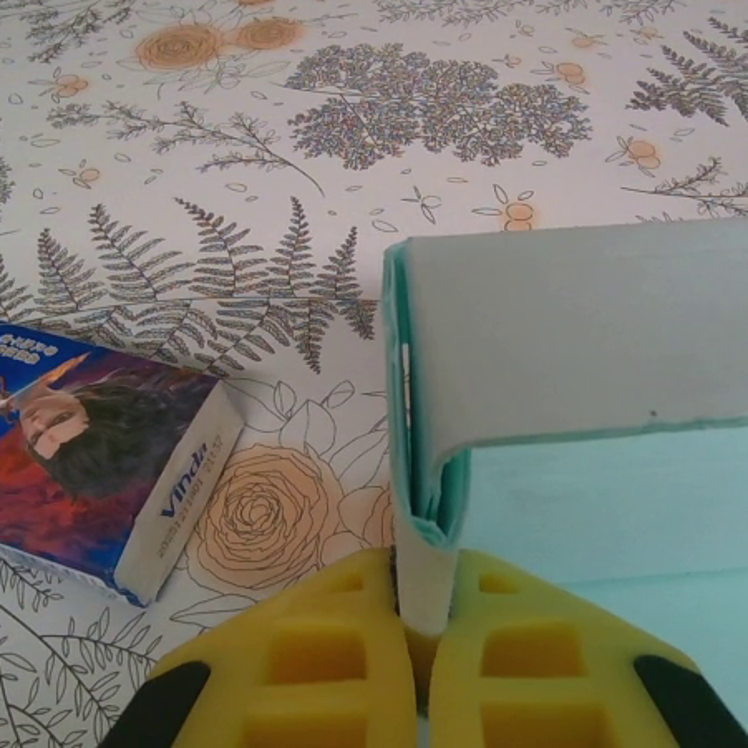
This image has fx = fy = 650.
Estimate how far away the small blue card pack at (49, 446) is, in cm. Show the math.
Actual size ≈ 5.3 cm
Edges: (12, 558), (85, 343)
Apparent size = √((85 − 12)² + (558 − 343)²) = 227 px
Distance from the camera = focal length × actual size / apparent size = 650 × 5.3 / 227 = 15.2 cm
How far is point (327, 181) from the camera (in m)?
0.242
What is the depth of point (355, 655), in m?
0.071
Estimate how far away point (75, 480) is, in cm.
14.2
